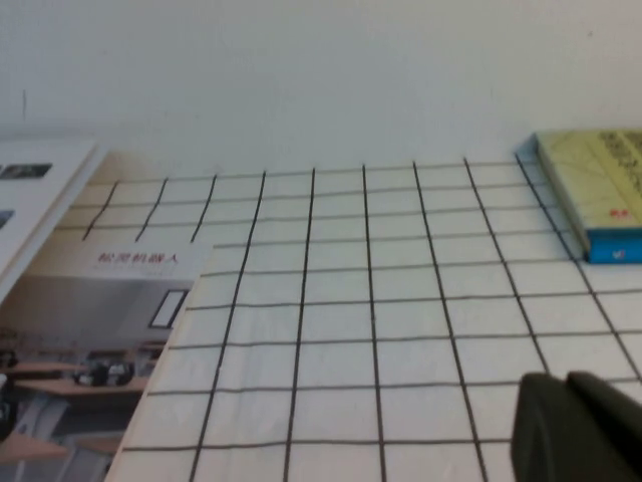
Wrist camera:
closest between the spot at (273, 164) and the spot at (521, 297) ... the spot at (521, 297)
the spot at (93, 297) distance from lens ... 438 millimeters
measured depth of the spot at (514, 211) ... 502 millimeters
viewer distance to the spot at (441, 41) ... 523 millimeters
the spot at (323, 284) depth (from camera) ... 437 millimeters
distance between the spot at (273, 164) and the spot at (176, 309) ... 214 millimeters
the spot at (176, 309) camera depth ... 423 millimeters
